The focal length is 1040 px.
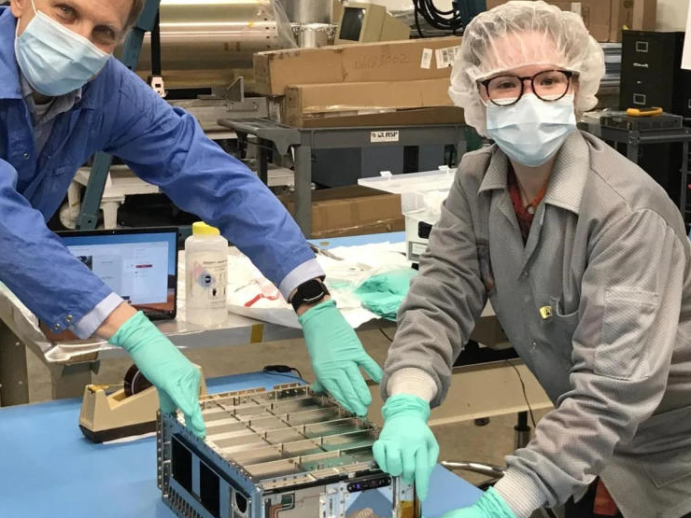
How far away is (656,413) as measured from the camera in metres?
1.46

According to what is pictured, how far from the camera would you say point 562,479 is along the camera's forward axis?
1265 millimetres

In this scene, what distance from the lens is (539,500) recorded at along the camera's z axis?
1276 millimetres

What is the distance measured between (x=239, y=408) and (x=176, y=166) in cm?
52

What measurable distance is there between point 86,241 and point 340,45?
3.17 m

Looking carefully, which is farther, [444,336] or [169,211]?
[169,211]

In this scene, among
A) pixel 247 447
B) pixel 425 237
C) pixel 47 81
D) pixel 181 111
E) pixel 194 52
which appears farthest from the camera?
pixel 194 52

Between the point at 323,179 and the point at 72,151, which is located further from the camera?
the point at 323,179

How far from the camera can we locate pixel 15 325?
206 cm

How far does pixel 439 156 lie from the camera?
6.07 m

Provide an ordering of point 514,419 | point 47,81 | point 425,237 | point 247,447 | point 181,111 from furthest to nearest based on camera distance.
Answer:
1. point 514,419
2. point 425,237
3. point 181,111
4. point 47,81
5. point 247,447

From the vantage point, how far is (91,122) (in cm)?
169

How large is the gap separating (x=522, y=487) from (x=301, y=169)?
10.9 feet

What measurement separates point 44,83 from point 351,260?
1.07m

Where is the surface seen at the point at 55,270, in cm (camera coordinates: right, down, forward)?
(-38, 1, 138)

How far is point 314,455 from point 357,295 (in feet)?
3.05

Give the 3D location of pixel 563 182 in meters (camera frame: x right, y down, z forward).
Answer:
(0.29, -0.10, 1.38)

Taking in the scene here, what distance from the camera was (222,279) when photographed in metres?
2.04

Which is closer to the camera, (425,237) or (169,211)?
(425,237)

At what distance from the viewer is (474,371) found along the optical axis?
2.32 m

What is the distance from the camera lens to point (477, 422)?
3212mm

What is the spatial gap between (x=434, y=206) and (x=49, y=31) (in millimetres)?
1032

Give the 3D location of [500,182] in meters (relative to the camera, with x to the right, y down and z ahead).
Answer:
(0.22, -0.11, 1.48)
